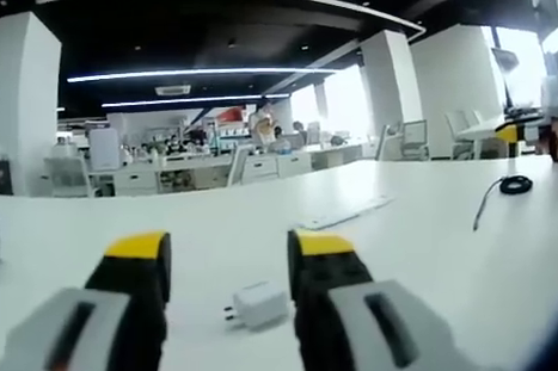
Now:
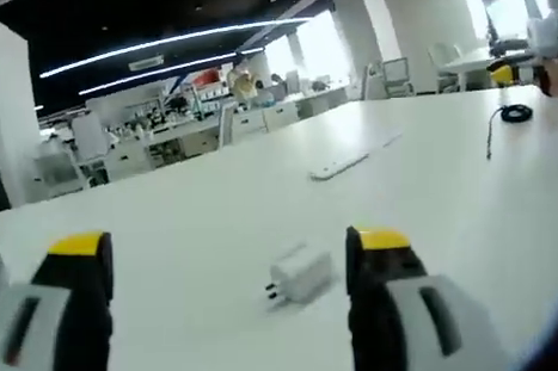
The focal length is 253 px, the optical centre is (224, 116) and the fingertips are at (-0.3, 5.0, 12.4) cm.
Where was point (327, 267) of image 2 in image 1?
[282, 304]
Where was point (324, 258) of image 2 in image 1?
[280, 295]
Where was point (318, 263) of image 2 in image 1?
[274, 298]
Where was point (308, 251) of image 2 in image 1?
[268, 287]
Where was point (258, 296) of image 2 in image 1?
[218, 317]
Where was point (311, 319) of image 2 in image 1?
[263, 343]
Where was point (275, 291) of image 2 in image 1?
[232, 314]
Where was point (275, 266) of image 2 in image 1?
[236, 294]
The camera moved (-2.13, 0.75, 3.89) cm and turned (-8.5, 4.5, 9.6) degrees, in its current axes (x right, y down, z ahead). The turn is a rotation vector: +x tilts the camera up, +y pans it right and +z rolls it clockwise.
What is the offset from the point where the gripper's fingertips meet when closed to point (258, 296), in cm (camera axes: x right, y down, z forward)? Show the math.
Same point in image 1: (218, 317)
Lens distortion: too large to triangulate
Depth ≈ 19.4 cm
Right of the camera ≈ 3.2 cm
Down from the camera ≈ 17.1 cm
From the fingertips = (right, down, depth) - fingertips = (3.2, 17.1, 19.4) - (-0.3, 5.0, 12.4) = (3.5, 12.1, 7.0) cm
If I closed now, would that point be between the fingertips? no
